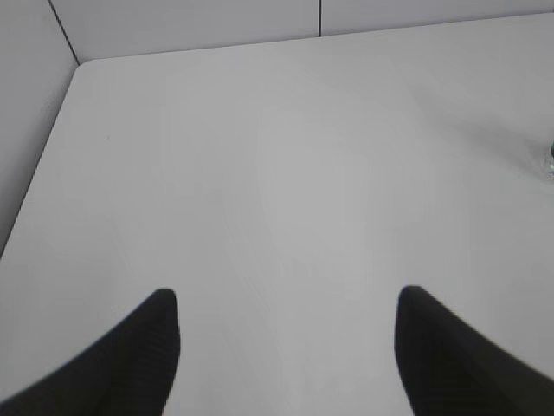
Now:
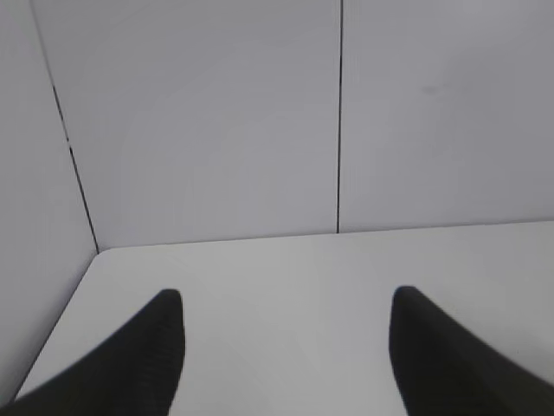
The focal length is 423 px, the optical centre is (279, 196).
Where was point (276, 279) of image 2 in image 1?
[314, 81]
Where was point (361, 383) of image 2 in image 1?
[389, 167]
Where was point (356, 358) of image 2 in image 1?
[386, 148]
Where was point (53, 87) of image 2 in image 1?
out of view
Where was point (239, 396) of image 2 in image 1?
[279, 174]
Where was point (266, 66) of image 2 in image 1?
out of view
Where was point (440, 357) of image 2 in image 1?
on the gripper
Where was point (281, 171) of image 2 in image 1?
out of view
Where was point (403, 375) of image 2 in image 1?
on the gripper
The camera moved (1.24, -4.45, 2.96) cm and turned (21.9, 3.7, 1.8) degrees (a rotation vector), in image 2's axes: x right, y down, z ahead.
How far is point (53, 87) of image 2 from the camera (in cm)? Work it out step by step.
Same point in image 1: out of view, so can't triangulate
Estimated depth ≈ 56.5 cm
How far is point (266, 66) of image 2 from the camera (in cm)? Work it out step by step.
Same point in image 1: out of view, so can't triangulate
Estimated depth ≈ 56.5 cm
